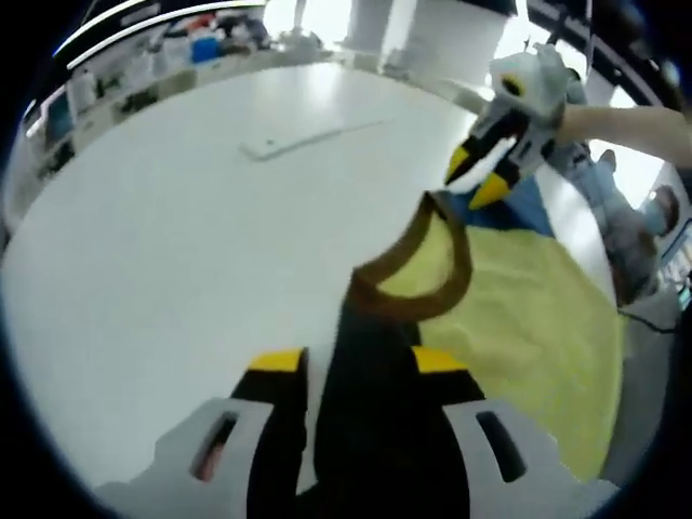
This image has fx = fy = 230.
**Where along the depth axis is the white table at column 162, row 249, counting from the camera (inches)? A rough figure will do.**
About 5 inches

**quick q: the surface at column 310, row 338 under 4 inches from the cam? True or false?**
False

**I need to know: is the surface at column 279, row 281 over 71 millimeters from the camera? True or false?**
True

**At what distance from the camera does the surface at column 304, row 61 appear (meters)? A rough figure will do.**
About 1.49 meters

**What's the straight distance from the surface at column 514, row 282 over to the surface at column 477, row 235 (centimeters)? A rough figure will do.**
About 6 centimeters

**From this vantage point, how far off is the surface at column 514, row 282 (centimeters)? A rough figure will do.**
About 18 centimeters

